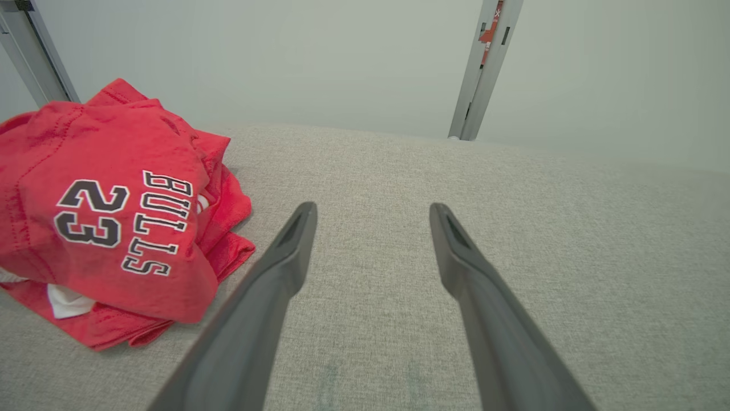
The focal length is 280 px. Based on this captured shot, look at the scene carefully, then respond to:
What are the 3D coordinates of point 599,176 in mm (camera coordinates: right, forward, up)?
(311, 358, 28)

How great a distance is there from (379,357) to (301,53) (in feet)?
2.038

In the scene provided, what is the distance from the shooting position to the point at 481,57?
1.966 ft

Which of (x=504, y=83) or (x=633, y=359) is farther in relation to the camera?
(x=504, y=83)

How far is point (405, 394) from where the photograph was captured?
15.7cm

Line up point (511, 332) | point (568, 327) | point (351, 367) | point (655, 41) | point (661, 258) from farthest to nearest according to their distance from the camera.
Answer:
point (655, 41), point (661, 258), point (568, 327), point (351, 367), point (511, 332)

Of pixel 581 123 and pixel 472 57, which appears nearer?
pixel 472 57

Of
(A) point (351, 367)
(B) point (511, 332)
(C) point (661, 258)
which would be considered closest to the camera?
(B) point (511, 332)

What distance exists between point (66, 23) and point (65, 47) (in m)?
0.059

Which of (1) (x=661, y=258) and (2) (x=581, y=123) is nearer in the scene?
(1) (x=661, y=258)

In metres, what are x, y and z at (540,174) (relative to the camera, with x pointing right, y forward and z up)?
(0.221, 0.344, 0.029)

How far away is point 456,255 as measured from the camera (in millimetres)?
80

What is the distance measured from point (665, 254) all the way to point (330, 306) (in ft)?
1.022

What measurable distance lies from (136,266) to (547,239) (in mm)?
307

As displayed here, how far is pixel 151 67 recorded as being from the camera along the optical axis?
0.626 metres

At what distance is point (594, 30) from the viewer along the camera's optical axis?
1.811 feet

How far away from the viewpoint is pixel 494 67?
0.609 m

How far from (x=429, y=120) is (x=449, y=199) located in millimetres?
455

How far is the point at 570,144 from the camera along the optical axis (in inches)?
27.79

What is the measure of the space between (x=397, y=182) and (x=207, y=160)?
0.614 feet

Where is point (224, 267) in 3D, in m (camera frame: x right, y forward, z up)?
(-0.104, 0.203, -0.052)

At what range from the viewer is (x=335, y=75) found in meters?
0.633

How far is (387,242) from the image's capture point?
237mm
